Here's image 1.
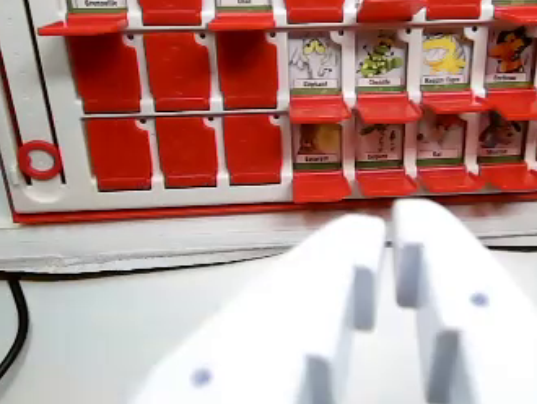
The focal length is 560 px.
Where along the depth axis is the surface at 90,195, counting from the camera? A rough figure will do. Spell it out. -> Two hundred eighty-eight millimetres.
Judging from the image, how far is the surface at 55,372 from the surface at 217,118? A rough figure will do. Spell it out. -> One hundred forty millimetres.
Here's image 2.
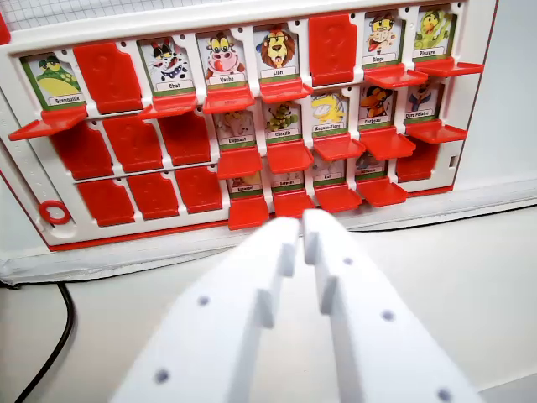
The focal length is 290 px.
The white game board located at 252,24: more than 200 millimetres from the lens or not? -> Nope.
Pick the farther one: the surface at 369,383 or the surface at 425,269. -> The surface at 425,269.
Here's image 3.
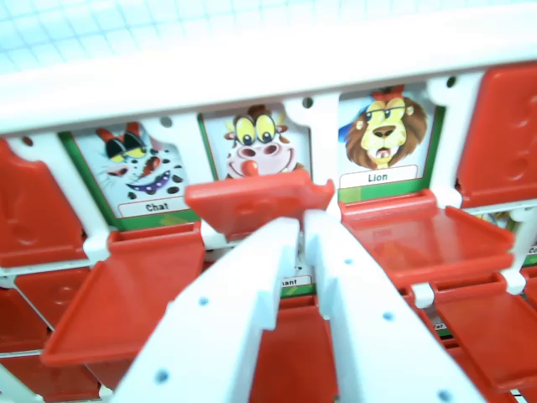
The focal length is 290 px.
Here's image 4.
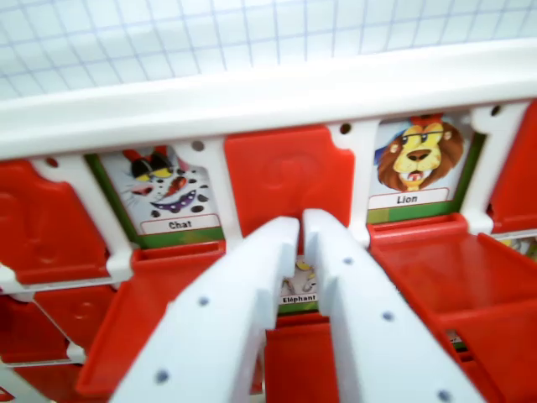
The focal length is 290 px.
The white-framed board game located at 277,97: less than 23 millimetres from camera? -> Nope.
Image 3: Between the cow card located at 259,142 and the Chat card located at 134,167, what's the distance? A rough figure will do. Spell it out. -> Thirty-three millimetres.
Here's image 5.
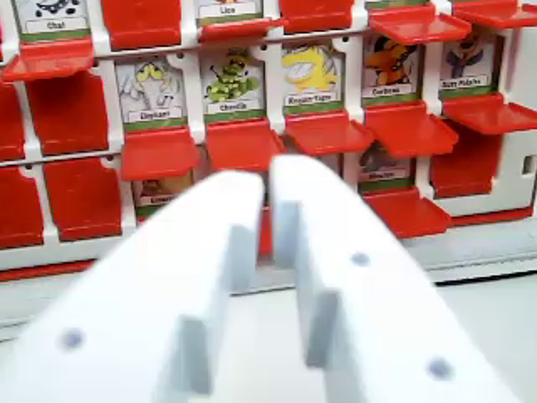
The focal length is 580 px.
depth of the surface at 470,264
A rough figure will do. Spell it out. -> Two hundred eighty-two millimetres.
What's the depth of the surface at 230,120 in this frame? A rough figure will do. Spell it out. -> Two hundred thirty millimetres.
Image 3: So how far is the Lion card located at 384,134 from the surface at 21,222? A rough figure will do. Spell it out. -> Ninety-five millimetres.
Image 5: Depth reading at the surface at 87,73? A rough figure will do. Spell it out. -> Two hundred three millimetres.
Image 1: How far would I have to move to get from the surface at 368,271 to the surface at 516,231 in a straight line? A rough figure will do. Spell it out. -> Two hundred forty millimetres.
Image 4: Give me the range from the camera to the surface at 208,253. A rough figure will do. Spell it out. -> Seventy-nine millimetres.
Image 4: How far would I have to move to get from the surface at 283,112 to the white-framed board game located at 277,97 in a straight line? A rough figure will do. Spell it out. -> Three millimetres.
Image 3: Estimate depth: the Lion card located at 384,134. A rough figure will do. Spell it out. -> Seventy-five millimetres.
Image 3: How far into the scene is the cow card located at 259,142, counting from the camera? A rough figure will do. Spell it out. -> Seventy-four millimetres.
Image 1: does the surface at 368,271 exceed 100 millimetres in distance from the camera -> Nope.
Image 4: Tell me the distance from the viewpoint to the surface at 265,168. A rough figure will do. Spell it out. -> Sixty-three millimetres.
